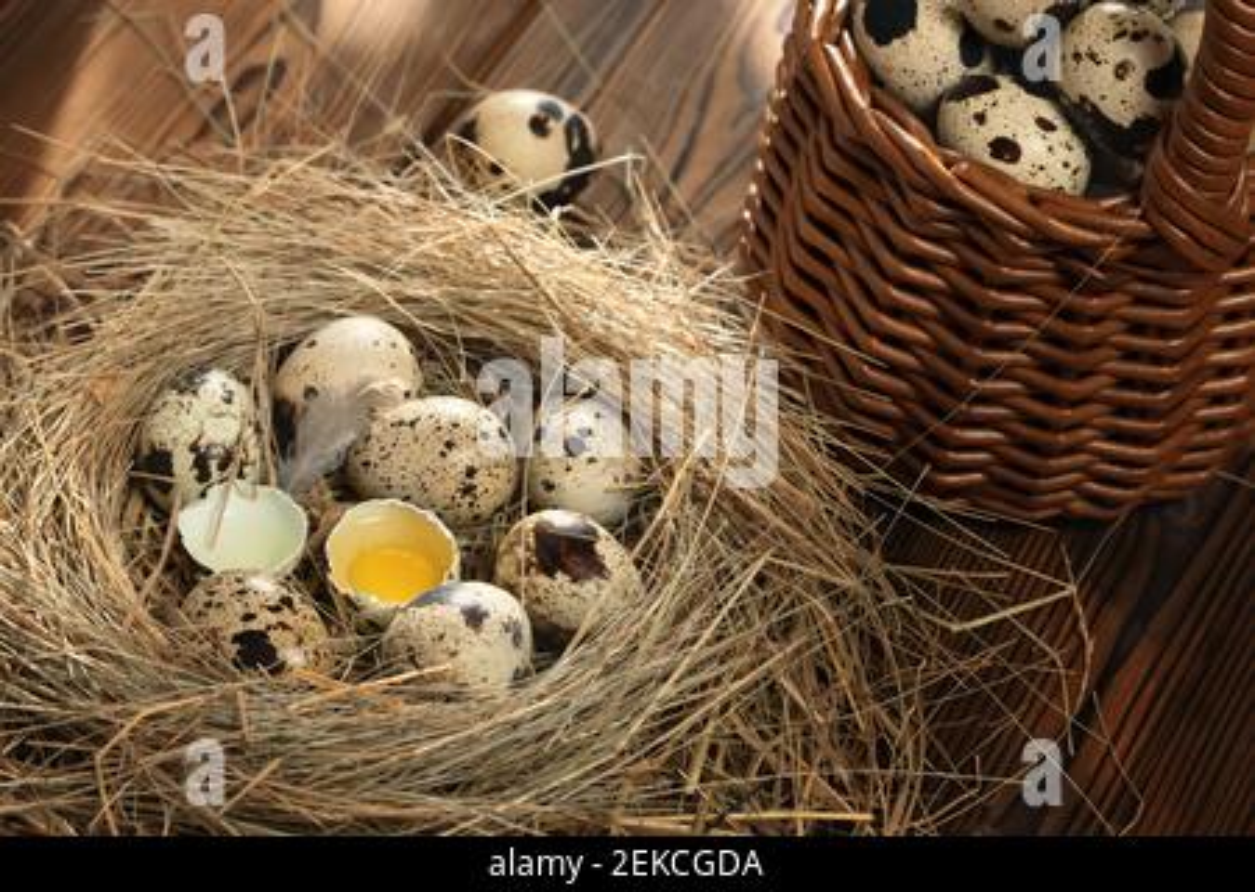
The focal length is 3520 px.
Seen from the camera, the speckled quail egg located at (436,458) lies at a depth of 68.3 centimeters.
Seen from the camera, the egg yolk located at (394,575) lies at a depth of 68.1 centimeters.
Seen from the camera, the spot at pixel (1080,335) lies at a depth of 66.6 centimeters.
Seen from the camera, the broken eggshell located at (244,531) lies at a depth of 68.4 centimeters.
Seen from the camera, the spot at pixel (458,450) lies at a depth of 68.4 centimeters.
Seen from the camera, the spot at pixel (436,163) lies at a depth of 75.0 centimeters.
